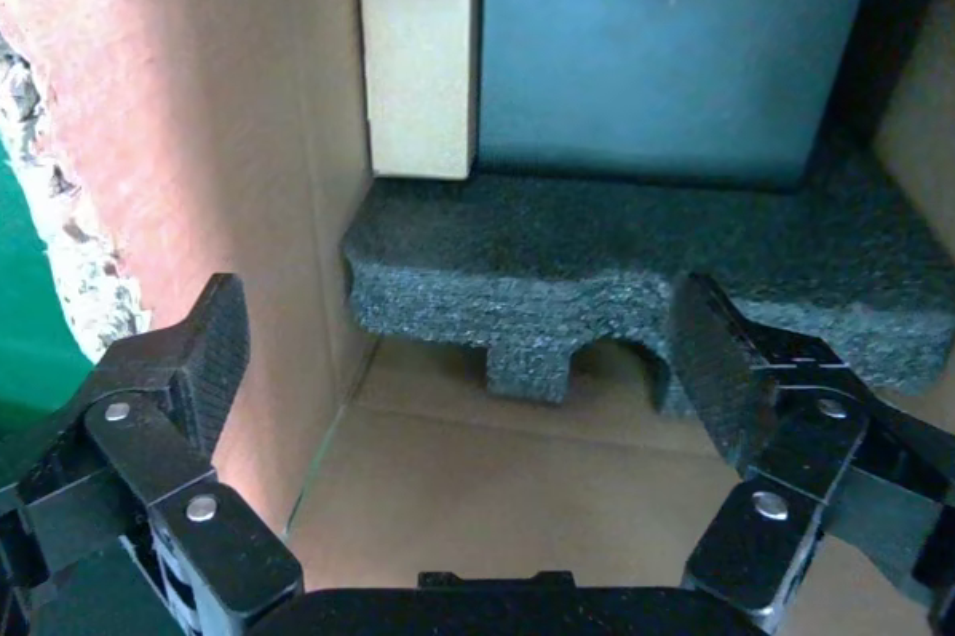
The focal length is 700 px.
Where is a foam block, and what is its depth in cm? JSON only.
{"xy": [650, 277], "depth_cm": 29.9}
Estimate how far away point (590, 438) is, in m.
0.341
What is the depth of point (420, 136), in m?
0.342
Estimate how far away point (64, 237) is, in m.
0.143
